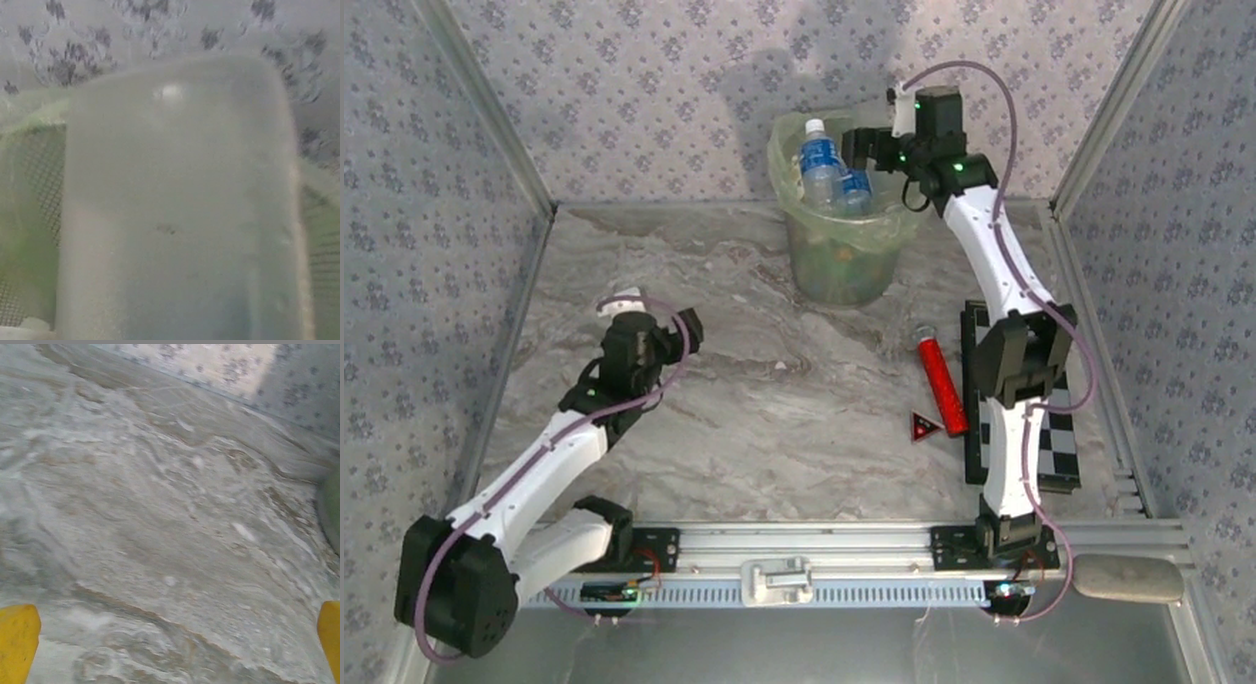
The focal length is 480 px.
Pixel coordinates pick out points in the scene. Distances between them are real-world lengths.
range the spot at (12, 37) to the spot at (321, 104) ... 7.5 in
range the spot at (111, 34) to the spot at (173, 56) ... 1.5 in
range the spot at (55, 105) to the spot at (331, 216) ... 4.4 in
